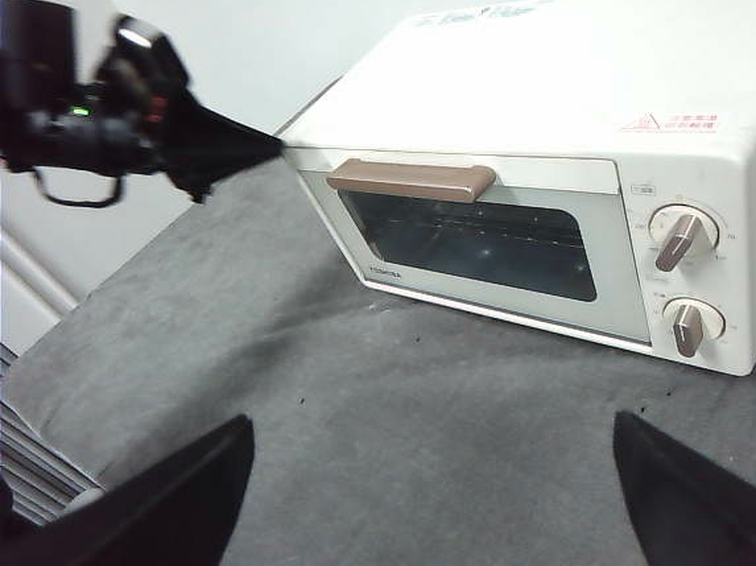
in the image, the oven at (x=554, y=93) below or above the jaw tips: Above.
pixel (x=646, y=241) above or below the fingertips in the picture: Above.
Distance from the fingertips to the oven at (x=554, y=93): 31.4 cm.
